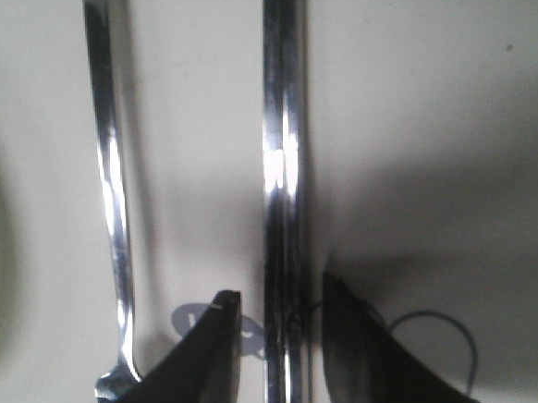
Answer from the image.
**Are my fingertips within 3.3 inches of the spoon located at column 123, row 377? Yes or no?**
Yes

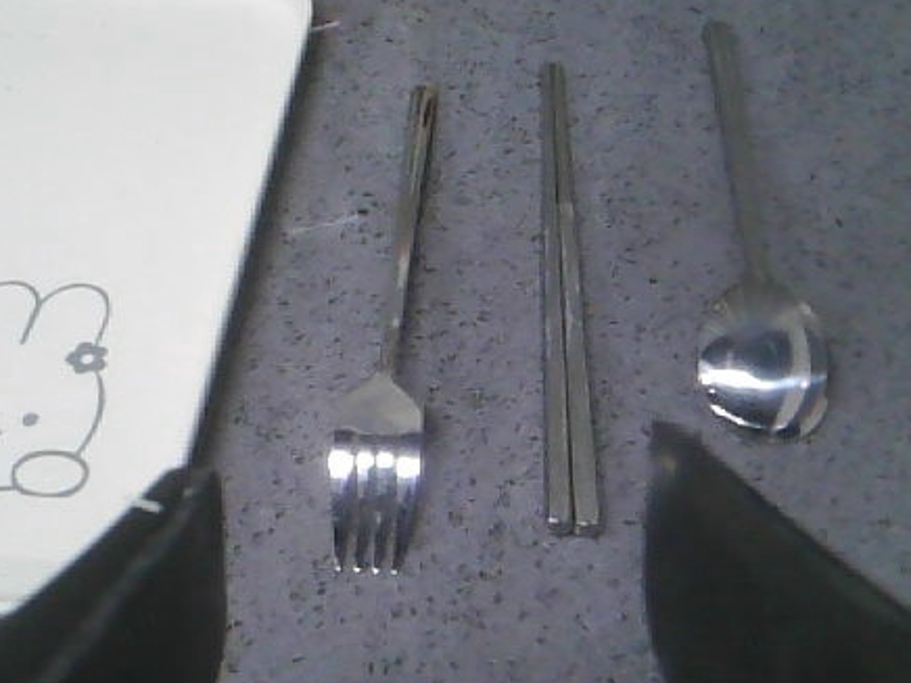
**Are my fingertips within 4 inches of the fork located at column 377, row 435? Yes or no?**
No

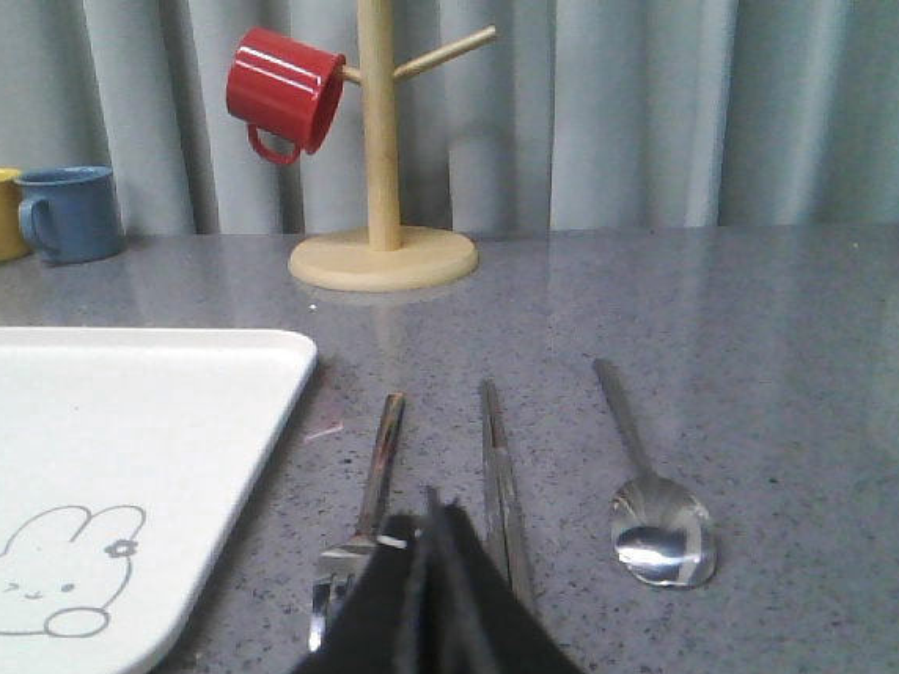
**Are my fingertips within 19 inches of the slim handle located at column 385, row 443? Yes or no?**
Yes

